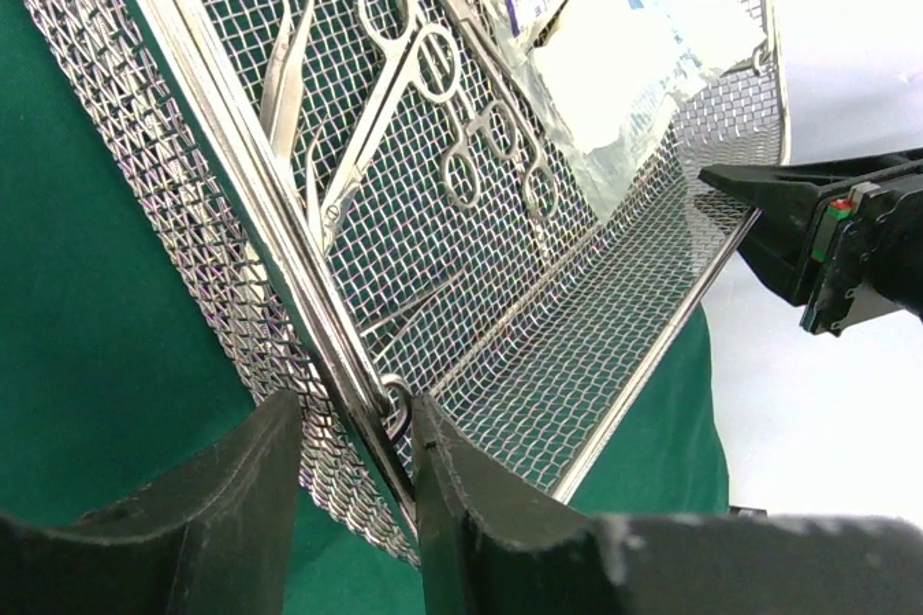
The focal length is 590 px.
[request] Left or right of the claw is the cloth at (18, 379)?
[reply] left
